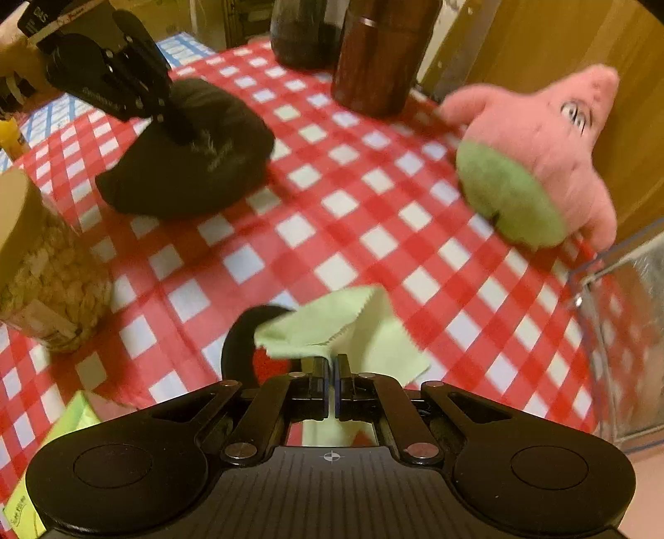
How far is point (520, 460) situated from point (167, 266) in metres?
0.267

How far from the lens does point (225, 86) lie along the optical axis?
14.44 inches

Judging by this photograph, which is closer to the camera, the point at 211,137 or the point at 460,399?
the point at 460,399

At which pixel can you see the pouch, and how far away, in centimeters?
(187, 166), 22.6 centimeters

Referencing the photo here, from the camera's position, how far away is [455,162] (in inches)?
13.75

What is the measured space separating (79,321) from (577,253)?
55.0 cm

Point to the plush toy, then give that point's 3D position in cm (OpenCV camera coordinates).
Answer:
[535,158], at (18.5, -11.6, 22.0)

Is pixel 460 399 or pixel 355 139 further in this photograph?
pixel 355 139

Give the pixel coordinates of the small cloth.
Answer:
[332, 328]

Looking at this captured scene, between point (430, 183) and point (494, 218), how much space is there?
8.4 cm

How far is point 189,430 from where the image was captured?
65 mm

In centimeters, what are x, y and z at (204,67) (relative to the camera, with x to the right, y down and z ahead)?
(-21.0, -35.9, 38.5)

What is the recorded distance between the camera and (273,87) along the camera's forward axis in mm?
378

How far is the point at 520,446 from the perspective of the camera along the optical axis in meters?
0.056

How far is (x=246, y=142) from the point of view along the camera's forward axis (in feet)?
0.783

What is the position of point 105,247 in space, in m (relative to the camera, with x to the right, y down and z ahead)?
(-0.216, -0.037, 0.237)

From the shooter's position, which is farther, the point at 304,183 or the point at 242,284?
the point at 304,183

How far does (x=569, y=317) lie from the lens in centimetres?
27.2

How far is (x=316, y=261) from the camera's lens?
25.8 cm

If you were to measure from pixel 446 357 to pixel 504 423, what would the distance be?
0.178 metres
